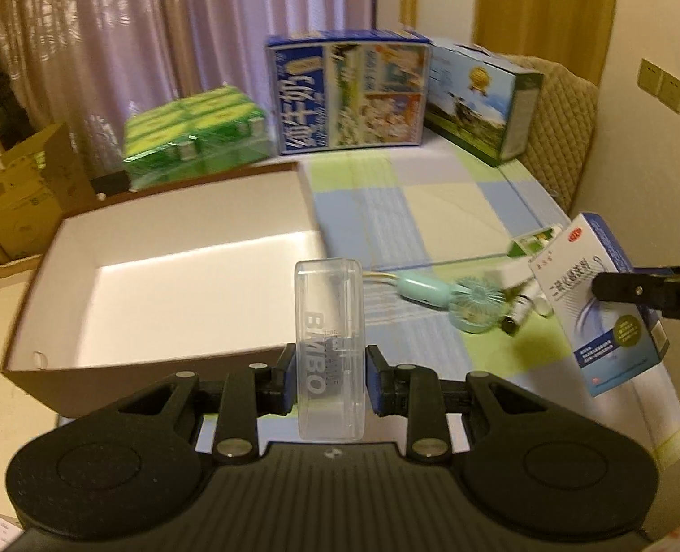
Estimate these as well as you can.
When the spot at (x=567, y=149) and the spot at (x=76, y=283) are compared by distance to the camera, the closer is the spot at (x=76, y=283).
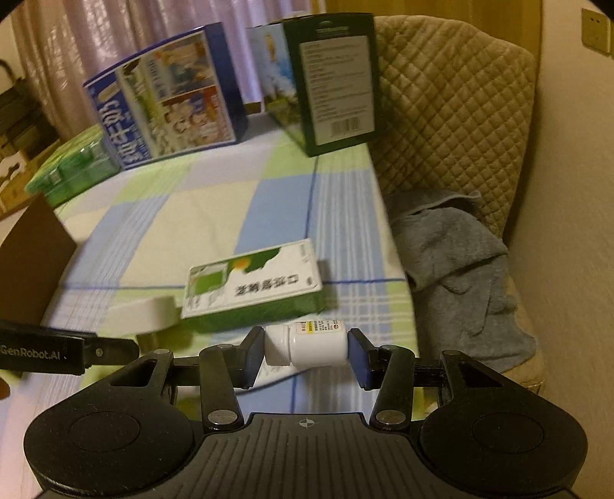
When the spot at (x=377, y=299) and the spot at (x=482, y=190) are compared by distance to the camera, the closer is the spot at (x=377, y=299).
